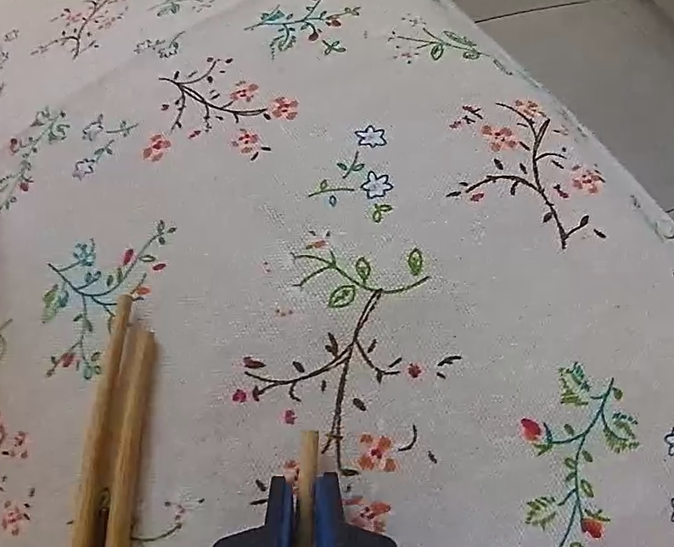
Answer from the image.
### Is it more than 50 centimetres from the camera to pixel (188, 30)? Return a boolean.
False

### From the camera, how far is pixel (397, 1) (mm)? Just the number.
190

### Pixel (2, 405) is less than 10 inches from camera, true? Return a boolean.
True

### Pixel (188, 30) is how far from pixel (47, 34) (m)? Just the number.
0.092

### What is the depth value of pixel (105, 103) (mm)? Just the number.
186

